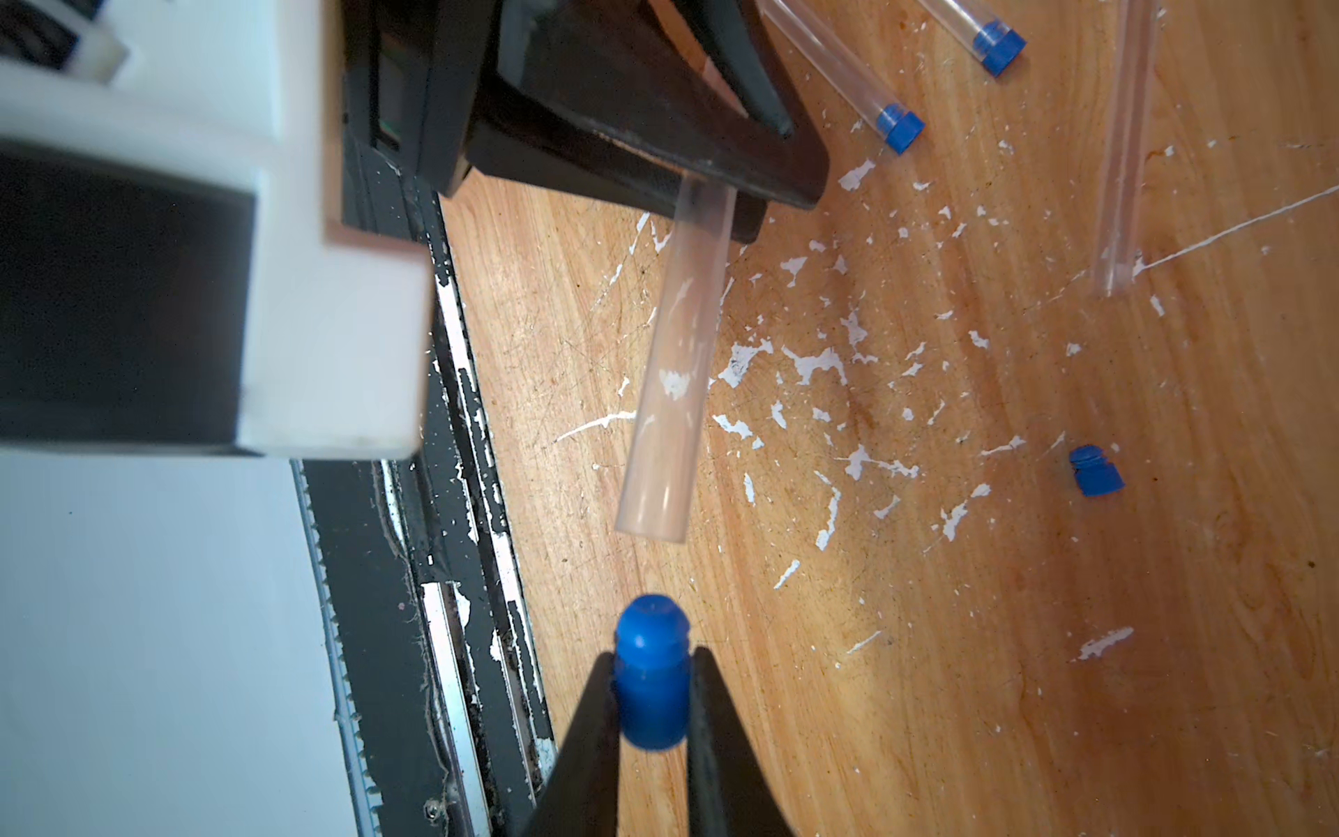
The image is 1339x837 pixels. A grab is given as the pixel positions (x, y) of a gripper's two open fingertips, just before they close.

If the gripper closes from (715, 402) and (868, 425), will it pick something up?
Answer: No

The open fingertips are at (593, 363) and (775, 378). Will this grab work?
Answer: Yes

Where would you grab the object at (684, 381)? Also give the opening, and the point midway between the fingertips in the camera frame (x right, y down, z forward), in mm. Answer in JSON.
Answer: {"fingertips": [[618, 363], [749, 389]], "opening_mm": 39, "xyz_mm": [8, -9, 136]}

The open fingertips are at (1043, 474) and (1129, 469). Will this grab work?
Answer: Yes

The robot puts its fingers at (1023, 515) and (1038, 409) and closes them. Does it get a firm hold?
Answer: No

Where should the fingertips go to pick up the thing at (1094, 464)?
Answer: [[1047, 472], [1124, 463]]

